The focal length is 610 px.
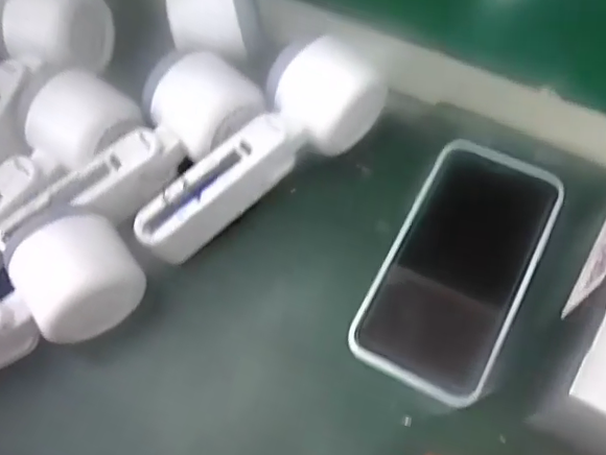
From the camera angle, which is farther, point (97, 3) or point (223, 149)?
point (97, 3)

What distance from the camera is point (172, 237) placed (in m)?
0.33

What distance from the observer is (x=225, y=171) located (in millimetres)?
341

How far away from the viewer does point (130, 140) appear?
0.35 metres

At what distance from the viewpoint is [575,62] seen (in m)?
0.66

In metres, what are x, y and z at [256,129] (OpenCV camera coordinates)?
(-0.027, -0.056, 0.348)

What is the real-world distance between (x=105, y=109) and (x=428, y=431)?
0.25 metres

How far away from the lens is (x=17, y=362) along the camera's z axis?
1.098 ft

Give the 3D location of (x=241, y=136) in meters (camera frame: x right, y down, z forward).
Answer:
(-0.035, -0.052, 0.346)

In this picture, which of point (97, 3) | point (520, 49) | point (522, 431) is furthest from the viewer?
point (520, 49)

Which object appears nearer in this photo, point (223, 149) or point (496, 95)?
point (223, 149)

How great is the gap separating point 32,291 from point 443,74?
286 mm

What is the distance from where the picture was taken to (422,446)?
1.016 feet

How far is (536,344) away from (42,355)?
0.27 metres

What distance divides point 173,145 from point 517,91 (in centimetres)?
23.3

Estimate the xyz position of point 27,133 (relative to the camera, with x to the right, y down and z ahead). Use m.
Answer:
(-0.161, -0.055, 0.355)

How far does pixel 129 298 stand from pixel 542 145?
0.26 m

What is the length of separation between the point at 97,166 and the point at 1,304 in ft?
0.29

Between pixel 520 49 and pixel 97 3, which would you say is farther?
pixel 520 49

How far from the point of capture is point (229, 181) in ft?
1.11

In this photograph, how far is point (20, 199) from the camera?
1.123ft

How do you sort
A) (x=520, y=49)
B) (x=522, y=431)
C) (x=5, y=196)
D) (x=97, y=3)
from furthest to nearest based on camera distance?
1. (x=520, y=49)
2. (x=97, y=3)
3. (x=5, y=196)
4. (x=522, y=431)

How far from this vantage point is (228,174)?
13.33 inches
